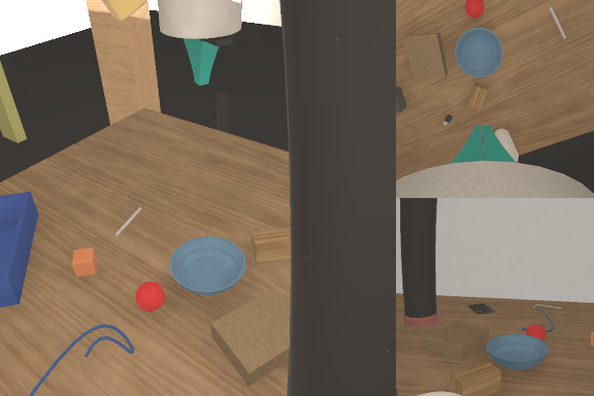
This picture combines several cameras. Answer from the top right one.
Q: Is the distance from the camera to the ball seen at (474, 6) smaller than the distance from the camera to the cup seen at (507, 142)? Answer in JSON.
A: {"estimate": true}
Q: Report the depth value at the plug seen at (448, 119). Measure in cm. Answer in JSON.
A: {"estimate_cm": 41.8}
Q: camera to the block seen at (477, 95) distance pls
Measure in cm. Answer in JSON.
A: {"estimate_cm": 37.1}
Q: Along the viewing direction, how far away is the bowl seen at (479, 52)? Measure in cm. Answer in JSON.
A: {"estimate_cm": 35.1}
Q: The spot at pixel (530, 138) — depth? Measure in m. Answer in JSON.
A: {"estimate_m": 0.499}
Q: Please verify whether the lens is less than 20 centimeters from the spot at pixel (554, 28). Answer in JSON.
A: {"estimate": false}
